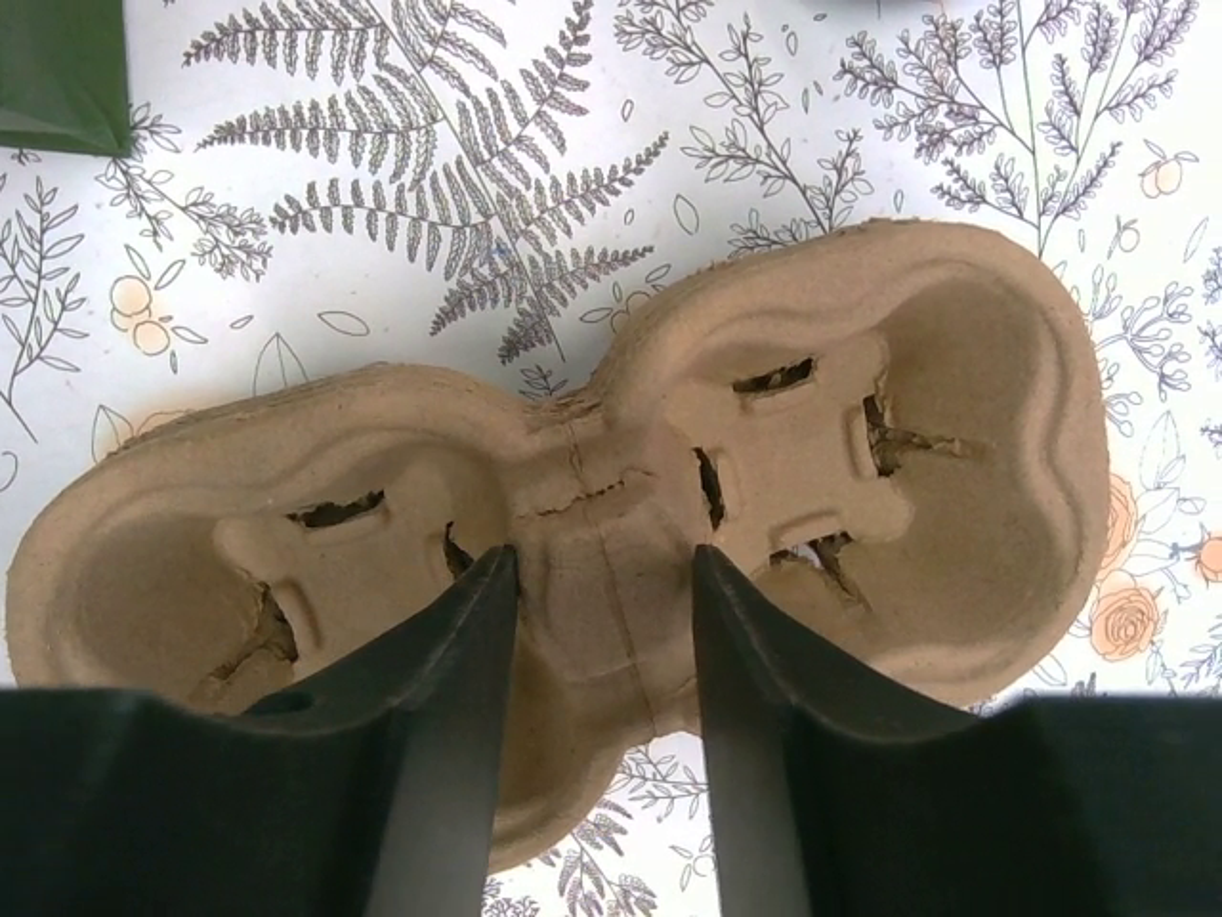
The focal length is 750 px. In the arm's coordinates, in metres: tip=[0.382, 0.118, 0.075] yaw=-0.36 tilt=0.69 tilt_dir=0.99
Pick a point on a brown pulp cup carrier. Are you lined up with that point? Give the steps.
Brown pulp cup carrier: at (860, 409)
Spot straight below the gripper: (604, 563)
Offset right in the picture: about 0.069 m
Offset up in the picture: about 0.026 m
Picture right, in the arm's axes = (cos(yaw), sin(yaw)) = (cos(-0.36), sin(-0.36)) = (0.936, -0.352)
Picture up, in the arm's axes = (-sin(yaw), cos(yaw)) = (0.352, 0.936)
Move = offset right * picture right + offset up * picture up = 0.069 * (0.936, -0.352) + 0.026 * (0.352, 0.936) = (0.074, 0.000) m
Goal = tip + move = (0.382, 0.118) + (0.074, 0.000) = (0.456, 0.118) m
Length of the move = sqrt(0.074^2 + 0.000^2) = 0.074 m
Lined up (within 0.02 m)? 0.074 >= 0.02, so no
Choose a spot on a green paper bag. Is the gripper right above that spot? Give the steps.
Green paper bag: at (62, 46)
Spot straight below the gripper: (604, 563)
Offset right in the picture: about -0.102 m
Offset up in the picture: about 0.100 m
Picture right, in the arm's axes = (cos(yaw), sin(yaw)) = (cos(-0.36), sin(-0.36)) = (0.936, -0.352)
Picture up, in the arm's axes = (-sin(yaw), cos(yaw)) = (0.352, 0.936)
Move = offset right * picture right + offset up * picture up = -0.102 * (0.936, -0.352) + 0.100 * (0.352, 0.936) = (-0.060, 0.130) m
Goal = tip + move = (0.382, 0.118) + (-0.060, 0.130) = (0.322, 0.248) m
Length of the move = sqrt((-0.060)^2 + 0.130^2) = 0.143 m
Lined up (within 0.02 m)? 0.143 >= 0.02, so no
